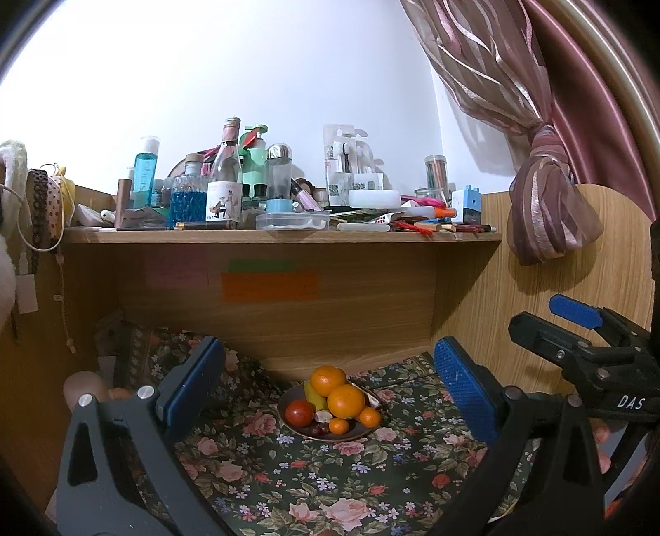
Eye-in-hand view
In the actual world, the spot at (254, 152) is how far from the spot at (423, 90), in inches? 21.8
How far does the fruits located at (334, 398) lie from the point of view of this shot, in inches? 15.0
Check whether the camera can see a brown plate. Yes
